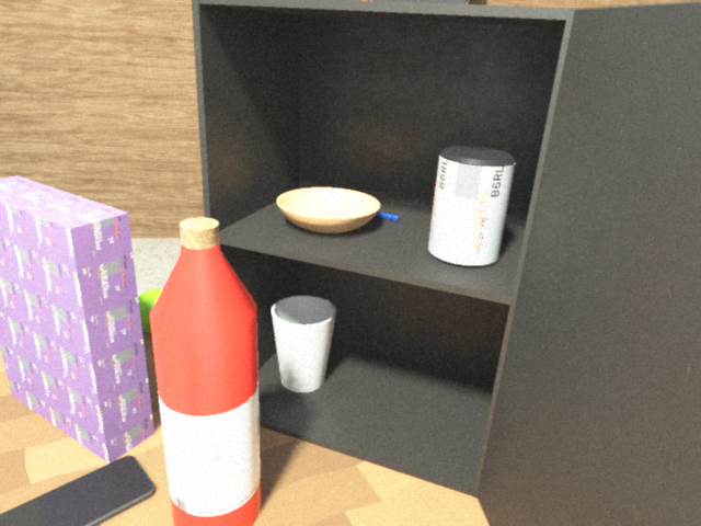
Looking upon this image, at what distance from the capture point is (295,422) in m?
0.660

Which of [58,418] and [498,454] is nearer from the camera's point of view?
[498,454]

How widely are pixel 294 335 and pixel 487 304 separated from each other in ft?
0.877

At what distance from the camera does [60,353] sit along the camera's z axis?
570 millimetres

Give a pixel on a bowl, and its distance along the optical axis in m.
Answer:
(328,208), 0.666 m

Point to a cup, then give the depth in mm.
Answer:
(302, 341), 671 mm

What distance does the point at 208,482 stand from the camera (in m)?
0.474

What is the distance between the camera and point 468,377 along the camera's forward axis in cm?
76.8

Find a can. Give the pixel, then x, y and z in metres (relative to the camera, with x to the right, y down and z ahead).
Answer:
(470, 205), at (0.115, -0.055, 0.507)

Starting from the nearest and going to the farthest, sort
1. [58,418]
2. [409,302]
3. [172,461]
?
[172,461] < [58,418] < [409,302]

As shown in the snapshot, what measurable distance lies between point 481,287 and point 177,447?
1.013 feet

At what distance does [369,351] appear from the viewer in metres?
0.817

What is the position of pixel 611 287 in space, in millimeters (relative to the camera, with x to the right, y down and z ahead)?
(170, 16, 344)

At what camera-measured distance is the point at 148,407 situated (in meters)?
0.619

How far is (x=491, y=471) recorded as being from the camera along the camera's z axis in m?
0.535

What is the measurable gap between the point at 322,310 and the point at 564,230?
1.309 feet

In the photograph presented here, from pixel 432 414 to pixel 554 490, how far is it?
27.8 cm

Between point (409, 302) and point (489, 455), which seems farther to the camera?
point (409, 302)

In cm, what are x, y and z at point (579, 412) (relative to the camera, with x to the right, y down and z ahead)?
(16.5, 10.8, 38.1)

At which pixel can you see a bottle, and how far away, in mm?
(208,385), 433 mm

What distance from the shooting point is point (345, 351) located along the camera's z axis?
81.4 cm
